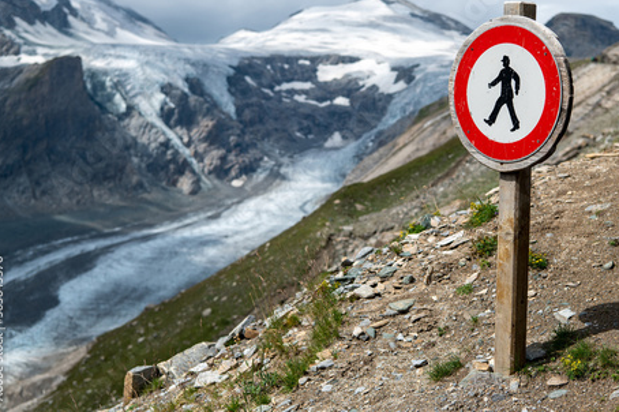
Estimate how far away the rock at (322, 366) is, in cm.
741.4
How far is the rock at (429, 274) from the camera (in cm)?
893.8
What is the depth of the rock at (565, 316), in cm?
676.2
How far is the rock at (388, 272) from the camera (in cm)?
977.7
